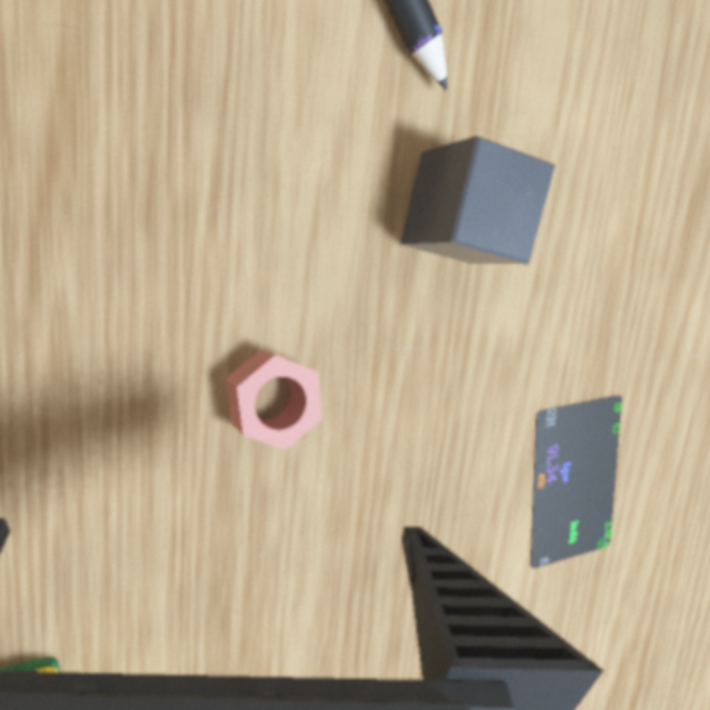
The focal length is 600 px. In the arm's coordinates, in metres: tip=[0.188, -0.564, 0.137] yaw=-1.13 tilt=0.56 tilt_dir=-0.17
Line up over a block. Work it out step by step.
Block: at (477, 202)
Going straight down, the gripper lands at: (156, 441)
Error right in the image ~ 0.110 m
Error up in the image ~ 0.090 m
Image right, in the arm's axes = (cos(yaw), sin(yaw)) = (cos(-1.13), sin(-1.13)) = (0.427, -0.904)
Image up, in the arm's axes = (-sin(yaw), cos(yaw)) = (0.904, 0.427)
Move = error right * image right + error up * image up = 0.110 * (0.427, -0.904) + 0.090 * (0.904, 0.427) = (0.128, -0.061) m
Target = tip + move = (0.188, -0.564) + (0.128, -0.061) = (0.316, -0.625) m
Length of the move = sqrt(0.128**2 + (-0.061)**2) = 0.142 m
Lined up before the move (within 0.02 m)? 0.142 >= 0.02, so no
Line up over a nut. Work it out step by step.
Nut: at (295, 411)
Going straight down, the gripper lands at: (156, 441)
Error right in the image ~ 0.054 m
Error up in the image ~ 0.011 m
Image right, in the arm's axes = (cos(yaw), sin(yaw)) = (cos(-1.13), sin(-1.13)) = (0.427, -0.904)
Image up, in the arm's axes = (-sin(yaw), cos(yaw)) = (0.904, 0.427)
Move = error right * image right + error up * image up = 0.054 * (0.427, -0.904) + 0.011 * (0.904, 0.427) = (0.033, -0.044) m
Target = tip + move = (0.188, -0.564) + (0.033, -0.044) = (0.221, -0.608) m
Length of the move = sqrt(0.033**2 + (-0.044)**2) = 0.055 m
Lined up before the move (within 0.02 m)? 0.055 >= 0.02, so no
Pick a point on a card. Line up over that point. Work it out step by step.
Card: at (573, 478)
Going straight down, the gripper lands at: (156, 441)
Error right in the image ~ 0.212 m
Error up in the image ~ -0.036 m
Image right, in the arm's axes = (cos(yaw), sin(yaw)) = (cos(-1.13), sin(-1.13)) = (0.427, -0.904)
Image up, in the arm's axes = (-sin(yaw), cos(yaw)) = (0.904, 0.427)
Move = error right * image right + error up * image up = 0.212 * (0.427, -0.904) + (-0.036) * (0.904, 0.427) = (0.058, -0.207) m
Target = tip + move = (0.188, -0.564) + (0.058, -0.207) = (0.246, -0.771) m
Length of the move = sqrt(0.058**2 + (-0.207)**2) = 0.215 m
Lined up before the move (within 0.02 m)? 0.215 >= 0.02, so no
